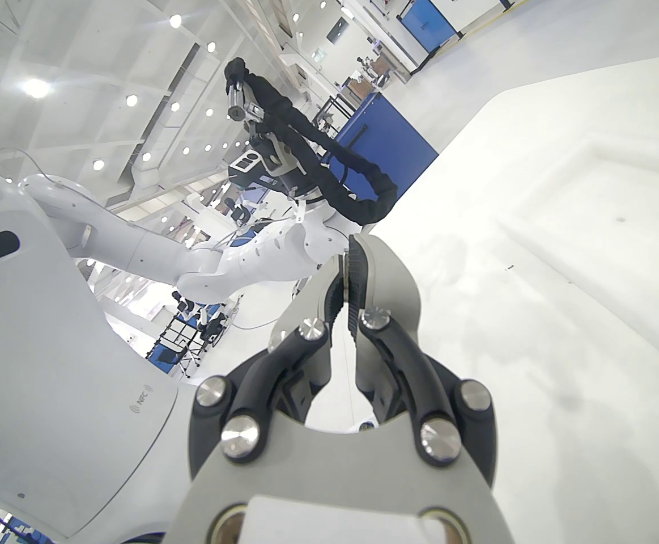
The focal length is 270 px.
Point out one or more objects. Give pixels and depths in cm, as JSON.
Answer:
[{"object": "keyhole", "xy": [237, 112], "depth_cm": 29.5}]

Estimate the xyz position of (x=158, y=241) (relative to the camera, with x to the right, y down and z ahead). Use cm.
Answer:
(-30.8, -5.4, 49.0)

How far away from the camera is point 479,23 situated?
3496 millimetres

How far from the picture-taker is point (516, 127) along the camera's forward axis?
504 mm

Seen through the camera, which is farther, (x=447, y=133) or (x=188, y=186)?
(x=188, y=186)

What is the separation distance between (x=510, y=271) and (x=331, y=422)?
0.327 m

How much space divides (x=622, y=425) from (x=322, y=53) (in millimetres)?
7442

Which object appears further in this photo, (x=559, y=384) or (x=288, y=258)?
(x=288, y=258)

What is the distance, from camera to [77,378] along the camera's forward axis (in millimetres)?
291

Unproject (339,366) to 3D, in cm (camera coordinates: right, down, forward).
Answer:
(2.1, 16.0, 47.0)

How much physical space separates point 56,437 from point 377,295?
36.2 cm

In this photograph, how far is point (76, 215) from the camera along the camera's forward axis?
424 mm

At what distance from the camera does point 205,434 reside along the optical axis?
0.070m

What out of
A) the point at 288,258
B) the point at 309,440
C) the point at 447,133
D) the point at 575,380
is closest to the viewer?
the point at 309,440

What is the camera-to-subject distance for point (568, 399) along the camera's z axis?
219 mm

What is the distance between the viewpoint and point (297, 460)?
0.063 meters

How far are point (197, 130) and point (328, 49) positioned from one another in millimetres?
3434

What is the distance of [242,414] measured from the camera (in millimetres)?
70
